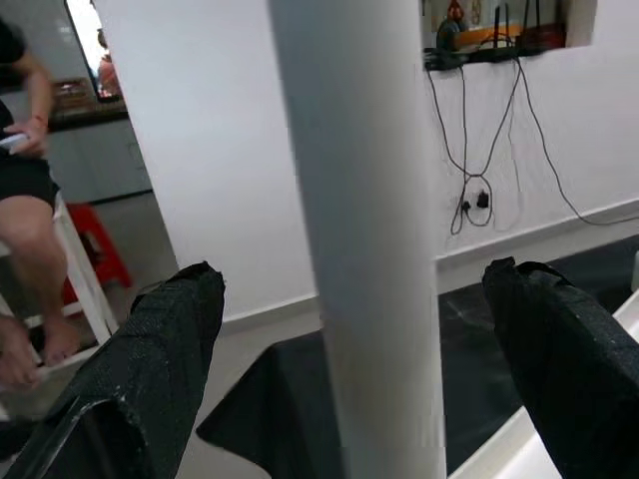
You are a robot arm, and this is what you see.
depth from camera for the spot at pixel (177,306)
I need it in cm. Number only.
7.9
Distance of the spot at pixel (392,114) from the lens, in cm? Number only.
7.4
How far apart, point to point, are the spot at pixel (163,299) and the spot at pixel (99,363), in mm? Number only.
18
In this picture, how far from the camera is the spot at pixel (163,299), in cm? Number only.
8.0
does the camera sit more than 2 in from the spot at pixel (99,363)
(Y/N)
Y
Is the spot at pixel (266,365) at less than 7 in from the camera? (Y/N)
N
